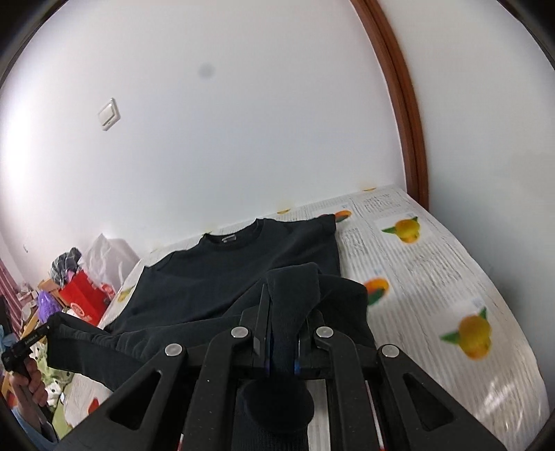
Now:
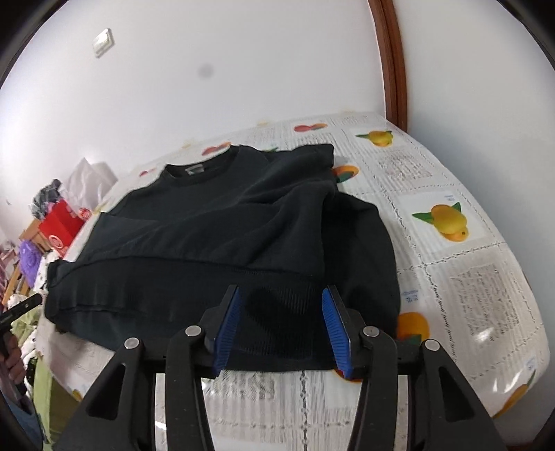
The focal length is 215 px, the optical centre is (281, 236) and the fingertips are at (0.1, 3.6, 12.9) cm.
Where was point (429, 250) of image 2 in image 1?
[450, 371]
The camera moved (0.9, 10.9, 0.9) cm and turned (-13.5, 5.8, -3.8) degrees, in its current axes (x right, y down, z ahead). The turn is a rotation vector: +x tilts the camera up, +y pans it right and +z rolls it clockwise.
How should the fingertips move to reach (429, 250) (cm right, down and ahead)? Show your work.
Match in image 1: (450, 371)
Lens distortion: too large to triangulate
Depth by eye ≈ 18.1 cm
Right of the camera ≈ 15.1 cm
Down from the camera ≈ 1.5 cm
From the fingertips = (right, down, depth) - fingertips = (15.1, 1.5, 18.1) - (0.1, 3.6, 12.9) = (15.0, -2.1, 5.2) cm
Is that point where the fingertips would close? no
